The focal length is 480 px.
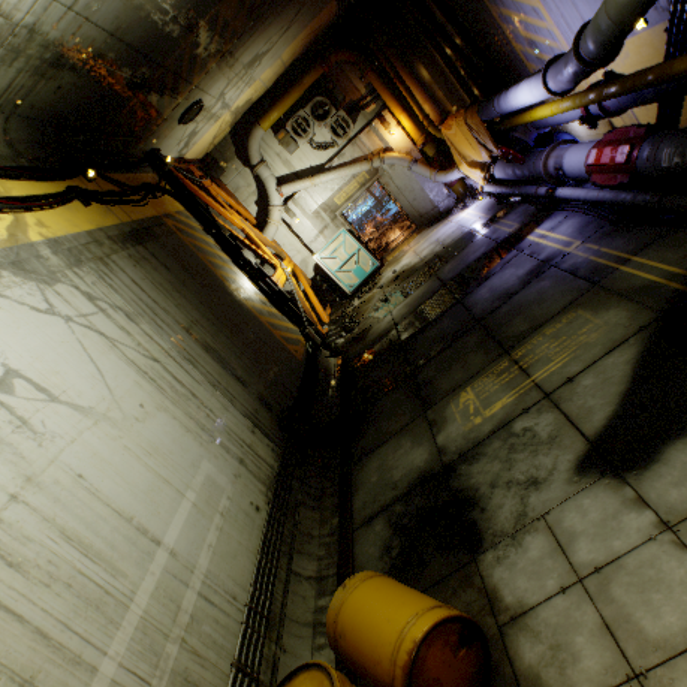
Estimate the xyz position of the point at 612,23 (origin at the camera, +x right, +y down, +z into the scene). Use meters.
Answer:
(3.16, -3.75, 5.70)

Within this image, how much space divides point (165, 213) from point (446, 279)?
660cm

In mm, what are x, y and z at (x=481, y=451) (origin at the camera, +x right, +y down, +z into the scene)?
(1635, 1284, 5669)

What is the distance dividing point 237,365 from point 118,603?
16.0 ft

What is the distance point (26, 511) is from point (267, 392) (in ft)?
16.6

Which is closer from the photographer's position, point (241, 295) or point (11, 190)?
point (11, 190)

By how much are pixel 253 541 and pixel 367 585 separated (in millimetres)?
1978

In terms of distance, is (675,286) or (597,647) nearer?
(597,647)

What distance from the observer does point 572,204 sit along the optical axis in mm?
9273

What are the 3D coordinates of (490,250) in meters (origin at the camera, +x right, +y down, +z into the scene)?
(3.32, -2.09, 10.91)

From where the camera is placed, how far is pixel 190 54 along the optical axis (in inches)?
385

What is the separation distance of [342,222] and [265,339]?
30.5 feet

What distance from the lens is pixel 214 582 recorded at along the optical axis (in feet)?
15.4

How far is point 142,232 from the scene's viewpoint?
891 cm

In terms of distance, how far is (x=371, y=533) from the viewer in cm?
593

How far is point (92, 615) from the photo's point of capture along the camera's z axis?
355 centimetres

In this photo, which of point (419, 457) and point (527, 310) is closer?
point (419, 457)

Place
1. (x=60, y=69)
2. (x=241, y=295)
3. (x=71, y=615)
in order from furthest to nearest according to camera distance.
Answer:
(x=241, y=295)
(x=60, y=69)
(x=71, y=615)

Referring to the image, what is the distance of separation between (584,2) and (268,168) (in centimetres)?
1118

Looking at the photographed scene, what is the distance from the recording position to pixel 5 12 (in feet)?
17.7

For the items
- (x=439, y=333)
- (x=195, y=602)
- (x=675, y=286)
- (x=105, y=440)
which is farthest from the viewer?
(x=439, y=333)

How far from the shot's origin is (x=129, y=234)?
8410 millimetres

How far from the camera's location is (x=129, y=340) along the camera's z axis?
20.6 ft
